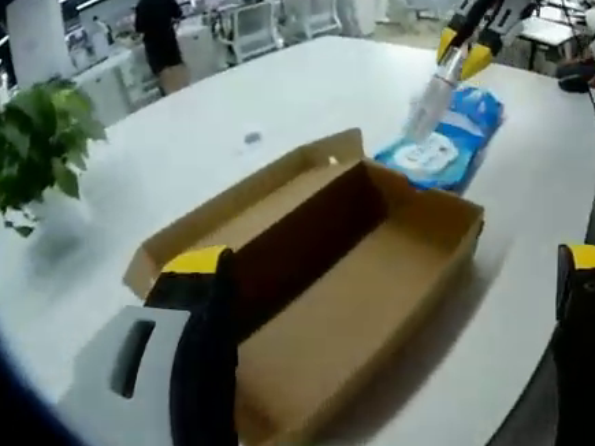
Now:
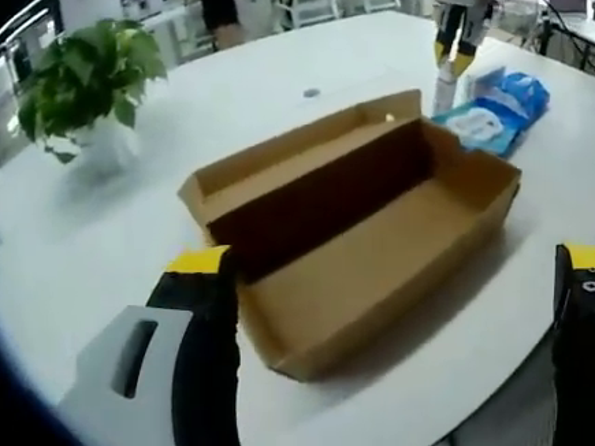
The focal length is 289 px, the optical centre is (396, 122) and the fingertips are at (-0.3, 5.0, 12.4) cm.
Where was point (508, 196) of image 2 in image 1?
[473, 235]
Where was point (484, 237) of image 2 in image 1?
[455, 280]
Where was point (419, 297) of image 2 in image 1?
[394, 358]
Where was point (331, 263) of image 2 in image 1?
[296, 331]
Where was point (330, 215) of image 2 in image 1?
[284, 278]
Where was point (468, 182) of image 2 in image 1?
[427, 224]
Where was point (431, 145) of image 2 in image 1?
[379, 188]
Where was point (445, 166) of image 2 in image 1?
[398, 205]
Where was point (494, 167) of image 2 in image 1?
[452, 205]
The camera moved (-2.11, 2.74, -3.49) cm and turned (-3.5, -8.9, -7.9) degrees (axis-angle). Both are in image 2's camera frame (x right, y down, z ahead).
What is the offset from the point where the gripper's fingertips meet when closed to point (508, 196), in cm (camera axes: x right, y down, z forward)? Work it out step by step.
In image 1: (473, 235)
Lens distortion: too large to triangulate
Depth ≈ 27.6 cm
Right of the camera ≈ 11.5 cm
Down from the camera ≈ 7.6 cm
Offset = (right, down, depth) − fingertips = (11.5, 7.6, 27.6) − (-0.3, 5.0, 12.4) = (11.8, 2.6, 15.2) cm
Between the fingers? no
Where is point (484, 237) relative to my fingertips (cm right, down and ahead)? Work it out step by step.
In image 1: (455, 280)
Lens distortion: too large to triangulate
Depth ≈ 28.7 cm
Right of the camera ≈ 9.6 cm
Down from the camera ≈ 12.5 cm
Offset = (right, down, depth) − fingertips = (9.6, 12.5, 28.7) − (-0.3, 5.0, 12.4) = (9.9, 7.5, 16.3) cm
Between the fingers? no
